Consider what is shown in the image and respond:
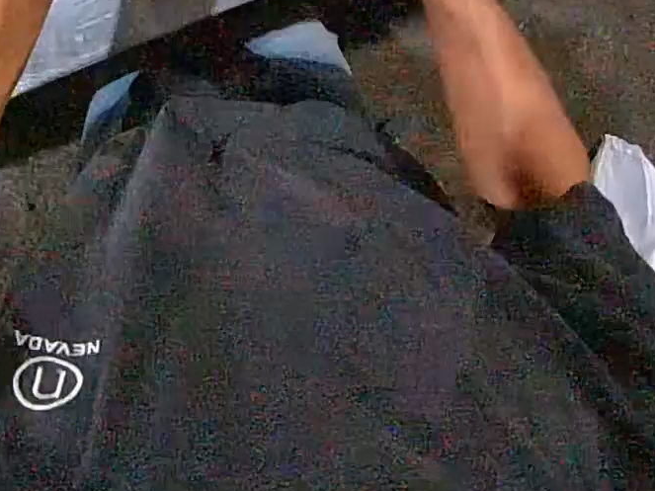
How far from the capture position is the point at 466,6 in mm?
331

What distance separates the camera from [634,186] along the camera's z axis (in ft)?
4.74

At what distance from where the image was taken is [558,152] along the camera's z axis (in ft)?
1.19

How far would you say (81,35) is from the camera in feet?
1.51
